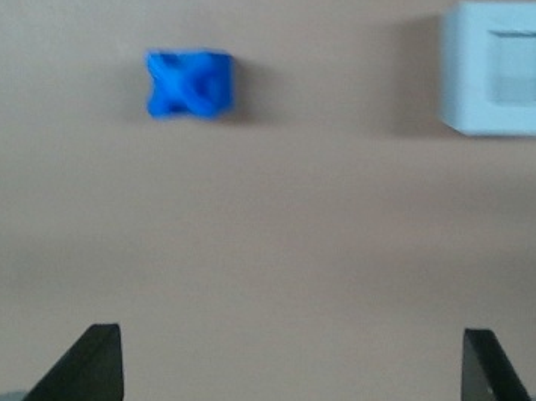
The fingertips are 12.9 in off the table.
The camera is 18.7 in above the table.
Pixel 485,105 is 3.0 in above the table.
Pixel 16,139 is 0.0 in above the table.
